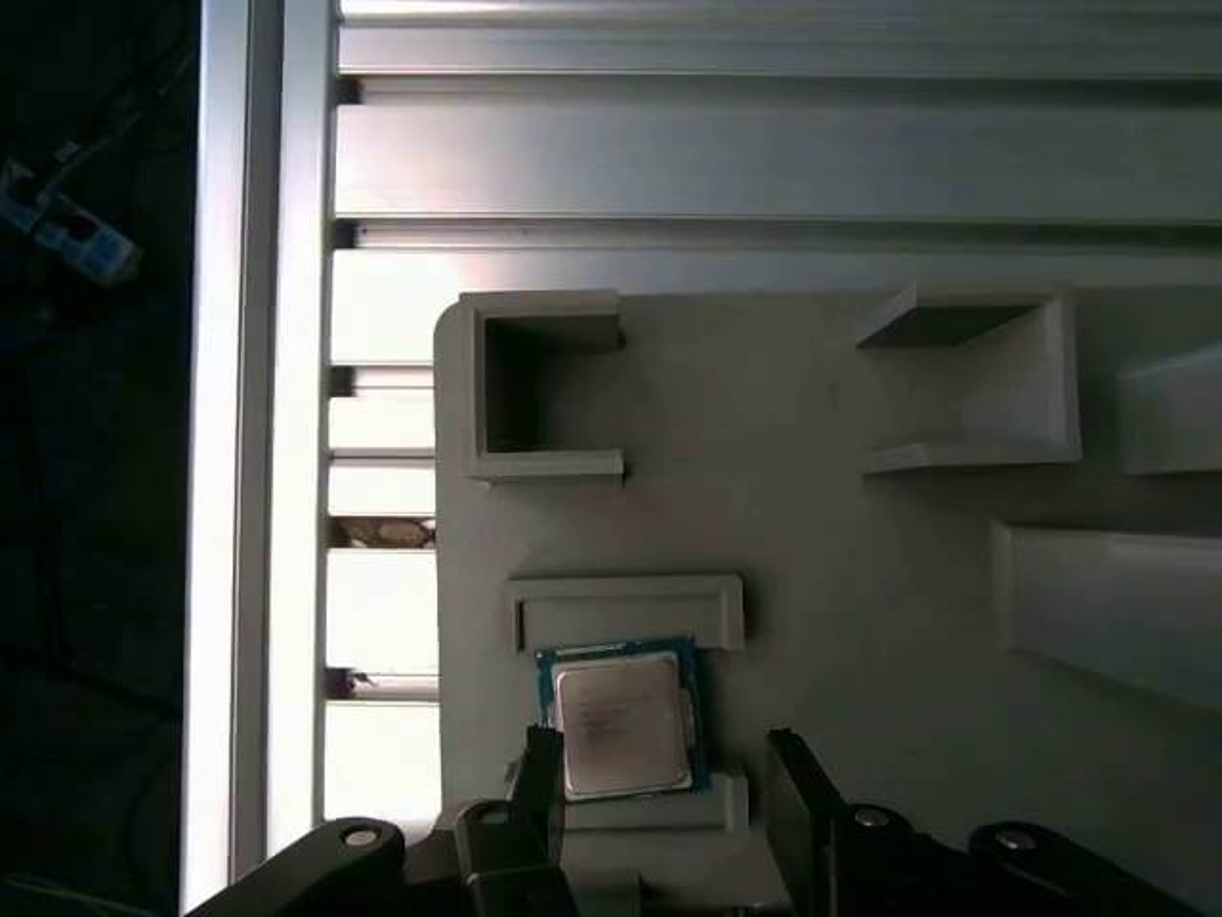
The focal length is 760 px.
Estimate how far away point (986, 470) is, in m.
0.191
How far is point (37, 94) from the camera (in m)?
1.041
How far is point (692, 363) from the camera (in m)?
0.192
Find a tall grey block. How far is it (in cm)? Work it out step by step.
Location: (1169, 400)
Opposite edges: (1169, 360), (1169, 472)
Size in the image = 472 − 360 = 112 px
Physical size ≈ 2.7 cm
Distance from the camera = focal length × physical size ÷ size in the image = 760 × 2.7 ÷ 112 = 18.3 cm
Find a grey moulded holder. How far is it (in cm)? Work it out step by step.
Location: (1003, 342)
Opposite edges: (961, 288), (971, 465)
Size in the image = √((971 − 961)² + (465 − 288)²) = 177 px
Physical size ≈ 3.7 cm
Distance from the camera = focal length × physical size ÷ size in the image = 760 × 3.7 ÷ 177 = 15.9 cm
